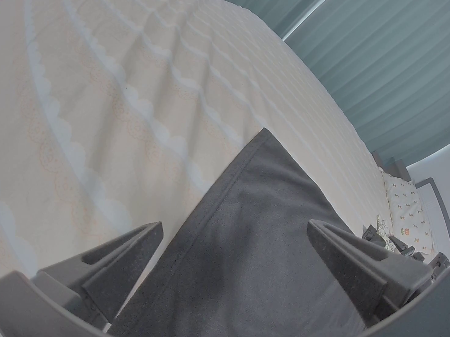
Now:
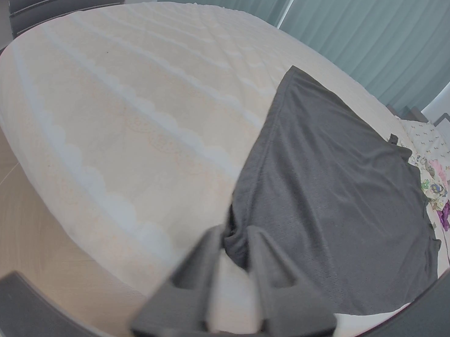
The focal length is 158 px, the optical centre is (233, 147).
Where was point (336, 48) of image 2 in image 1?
[340, 79]
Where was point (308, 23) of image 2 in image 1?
[318, 43]
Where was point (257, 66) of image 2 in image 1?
[176, 141]
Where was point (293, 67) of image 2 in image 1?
[264, 132]
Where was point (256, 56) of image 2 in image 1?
[196, 104]
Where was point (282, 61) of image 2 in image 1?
[255, 108]
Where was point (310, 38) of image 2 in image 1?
[316, 60]
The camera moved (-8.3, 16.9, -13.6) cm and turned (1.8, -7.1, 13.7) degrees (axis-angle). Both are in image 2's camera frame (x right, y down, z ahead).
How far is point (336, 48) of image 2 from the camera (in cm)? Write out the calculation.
Match in image 1: (340, 79)
Lens distortion: too large to triangulate
Depth by eye ≈ 117.3 cm
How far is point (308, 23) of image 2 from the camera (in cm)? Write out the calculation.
Match in image 1: (318, 43)
Lens distortion: too large to triangulate
Depth by eye ≈ 114.1 cm
